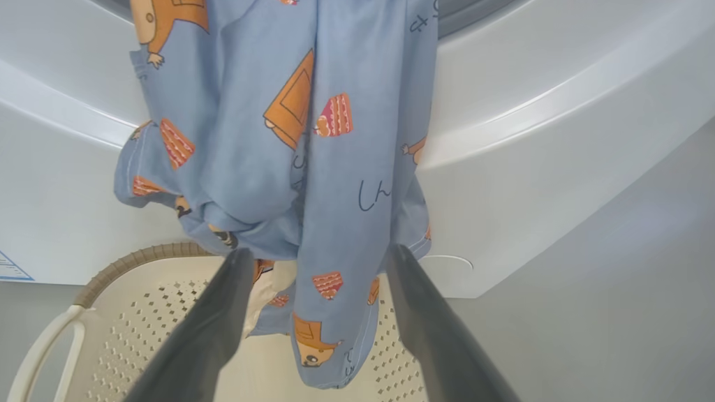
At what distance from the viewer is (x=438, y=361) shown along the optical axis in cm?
6.9

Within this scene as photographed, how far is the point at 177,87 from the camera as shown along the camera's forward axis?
0.140 m

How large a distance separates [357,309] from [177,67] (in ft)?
0.576

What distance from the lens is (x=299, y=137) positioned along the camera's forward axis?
0.157 m

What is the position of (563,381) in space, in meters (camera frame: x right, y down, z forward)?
(0.257, 0.226, 0.445)

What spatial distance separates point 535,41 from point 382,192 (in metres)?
0.117

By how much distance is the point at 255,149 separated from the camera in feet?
0.476

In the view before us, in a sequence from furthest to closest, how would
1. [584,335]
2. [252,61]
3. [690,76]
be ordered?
[584,335]
[690,76]
[252,61]

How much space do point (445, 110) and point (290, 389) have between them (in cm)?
31.5

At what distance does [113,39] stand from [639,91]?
0.949 ft

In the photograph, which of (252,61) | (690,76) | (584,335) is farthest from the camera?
(584,335)

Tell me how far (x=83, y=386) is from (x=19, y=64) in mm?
222

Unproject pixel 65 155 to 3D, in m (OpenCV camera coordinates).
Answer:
(-0.180, -0.028, 0.193)

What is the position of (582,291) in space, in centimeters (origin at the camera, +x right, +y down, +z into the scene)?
(34.1, 13.8, 54.4)

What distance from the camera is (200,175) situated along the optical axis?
0.490 ft

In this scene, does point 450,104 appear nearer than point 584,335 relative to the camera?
Yes

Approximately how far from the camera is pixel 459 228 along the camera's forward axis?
31.4 cm

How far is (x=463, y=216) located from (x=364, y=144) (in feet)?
0.499

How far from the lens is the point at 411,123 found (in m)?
0.200

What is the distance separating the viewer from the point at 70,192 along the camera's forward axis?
0.721 feet

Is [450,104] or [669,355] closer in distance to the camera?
[450,104]

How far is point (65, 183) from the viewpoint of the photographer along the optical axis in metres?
0.212

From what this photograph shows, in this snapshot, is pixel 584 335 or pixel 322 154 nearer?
pixel 322 154
